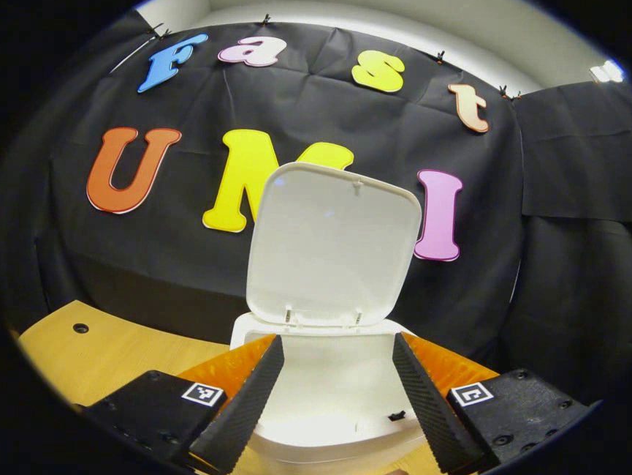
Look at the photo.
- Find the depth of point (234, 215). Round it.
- 52 cm
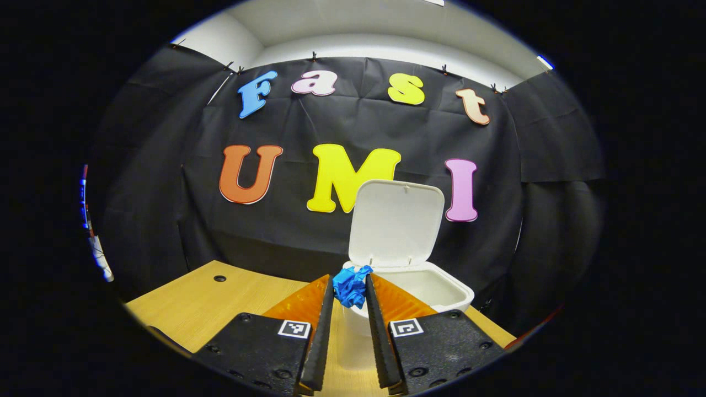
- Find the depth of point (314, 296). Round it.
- 10 cm
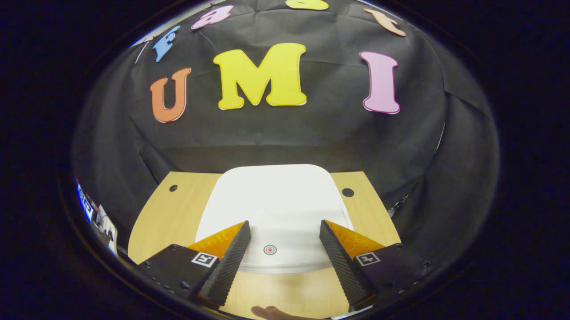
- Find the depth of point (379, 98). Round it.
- 38 cm
